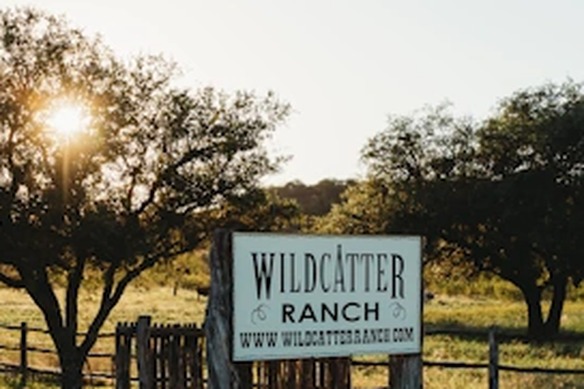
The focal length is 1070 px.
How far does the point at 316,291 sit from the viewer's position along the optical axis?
13.8m

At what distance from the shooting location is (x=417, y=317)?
1493 cm

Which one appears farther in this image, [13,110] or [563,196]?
[563,196]

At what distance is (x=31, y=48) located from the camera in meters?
22.5

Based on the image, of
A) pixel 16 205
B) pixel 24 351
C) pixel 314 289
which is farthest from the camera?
pixel 24 351

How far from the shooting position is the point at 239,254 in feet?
42.6

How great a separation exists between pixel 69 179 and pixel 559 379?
36.3ft

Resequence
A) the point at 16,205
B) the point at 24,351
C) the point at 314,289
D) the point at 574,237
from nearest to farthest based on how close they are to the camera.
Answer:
1. the point at 314,289
2. the point at 16,205
3. the point at 24,351
4. the point at 574,237

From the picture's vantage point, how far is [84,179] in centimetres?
2260

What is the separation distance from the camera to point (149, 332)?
45.7 ft

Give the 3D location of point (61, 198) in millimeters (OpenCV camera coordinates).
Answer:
(-4824, 90, 22241)

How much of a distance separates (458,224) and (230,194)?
51.9 ft

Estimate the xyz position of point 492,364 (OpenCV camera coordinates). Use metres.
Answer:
(3.76, 3.18, 20.14)

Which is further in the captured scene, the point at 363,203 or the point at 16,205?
the point at 363,203

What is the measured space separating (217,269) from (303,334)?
4.87 feet

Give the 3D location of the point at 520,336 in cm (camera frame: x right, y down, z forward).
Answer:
(754, 469, 3553)

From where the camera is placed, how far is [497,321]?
45.3 meters

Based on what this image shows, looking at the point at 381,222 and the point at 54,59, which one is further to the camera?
the point at 381,222

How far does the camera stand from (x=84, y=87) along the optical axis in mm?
22637

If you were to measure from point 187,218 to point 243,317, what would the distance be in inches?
418

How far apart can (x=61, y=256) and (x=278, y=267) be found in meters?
10.4

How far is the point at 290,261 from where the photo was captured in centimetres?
1346

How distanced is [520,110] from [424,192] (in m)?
4.51
